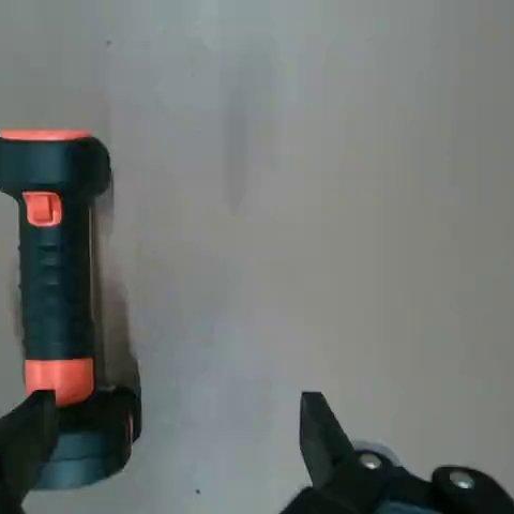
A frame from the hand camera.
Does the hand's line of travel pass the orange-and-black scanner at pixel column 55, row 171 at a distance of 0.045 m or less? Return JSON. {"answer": false}
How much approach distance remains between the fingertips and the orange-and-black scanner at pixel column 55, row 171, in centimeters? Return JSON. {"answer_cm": 2.3}
